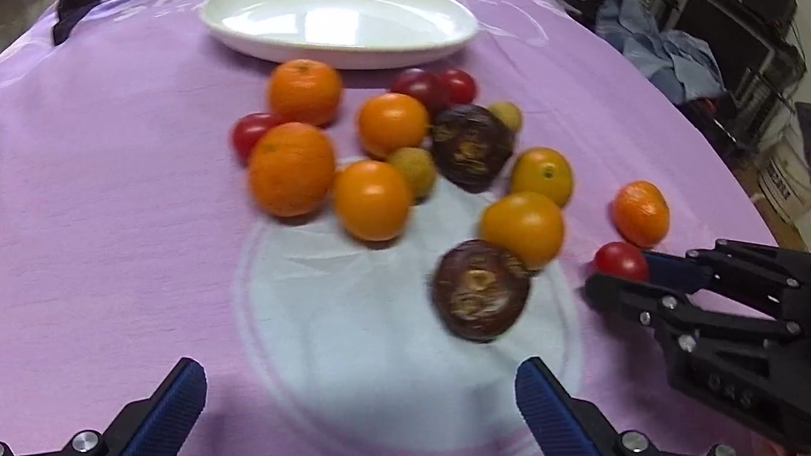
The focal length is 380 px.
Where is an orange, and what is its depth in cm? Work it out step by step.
Location: (291, 164)
Opposite edges: (248, 169), (335, 169)
Span in pixels = 335 - 248 = 87 px
Physical span ≈ 3.9 cm
Depth = focal length × physical span / span in pixels = 380 × 3.9 / 87 = 17.0 cm
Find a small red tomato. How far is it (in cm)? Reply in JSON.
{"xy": [616, 259], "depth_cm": 15.3}
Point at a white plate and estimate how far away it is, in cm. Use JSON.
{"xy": [346, 20], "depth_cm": 32.1}
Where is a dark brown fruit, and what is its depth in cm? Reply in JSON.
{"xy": [479, 286], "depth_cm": 14.3}
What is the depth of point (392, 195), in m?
0.158
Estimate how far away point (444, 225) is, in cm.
18.6
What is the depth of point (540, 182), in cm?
17.2
